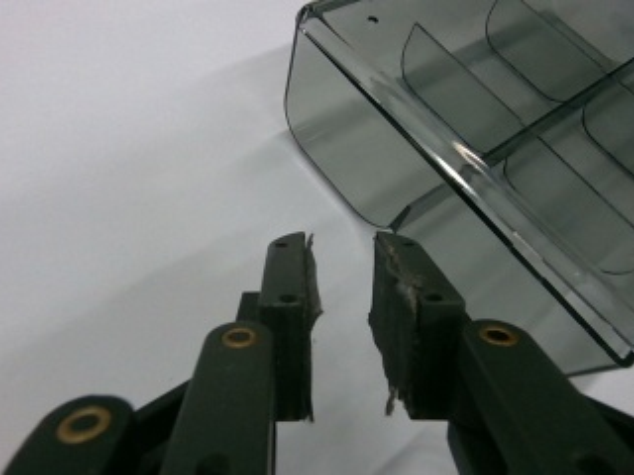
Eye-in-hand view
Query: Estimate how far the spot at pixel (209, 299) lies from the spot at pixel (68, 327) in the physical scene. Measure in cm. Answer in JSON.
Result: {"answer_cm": 3.9}
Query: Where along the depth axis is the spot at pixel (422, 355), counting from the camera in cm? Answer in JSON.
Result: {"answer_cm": 7.6}
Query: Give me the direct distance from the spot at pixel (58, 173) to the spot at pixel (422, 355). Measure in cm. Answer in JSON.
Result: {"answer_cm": 12.9}
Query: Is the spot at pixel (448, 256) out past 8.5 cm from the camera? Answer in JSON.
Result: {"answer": true}
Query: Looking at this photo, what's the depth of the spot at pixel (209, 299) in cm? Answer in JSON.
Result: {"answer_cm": 13.0}
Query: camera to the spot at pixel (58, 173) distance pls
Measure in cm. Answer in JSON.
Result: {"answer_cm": 13.9}
